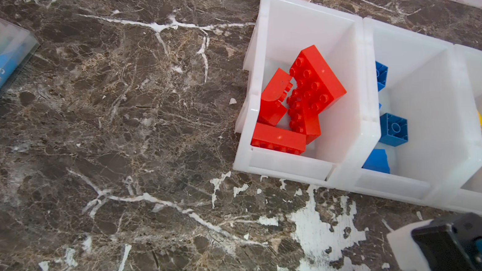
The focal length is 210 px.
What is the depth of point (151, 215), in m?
0.227
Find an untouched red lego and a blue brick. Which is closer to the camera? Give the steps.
Untouched red lego: at (320, 89), depth ~ 23.1 cm
Blue brick: at (393, 124), depth ~ 28.3 cm
Comparison: 23.1 < 28.3
Closer: untouched red lego
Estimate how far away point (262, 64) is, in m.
0.204
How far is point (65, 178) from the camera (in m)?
0.223
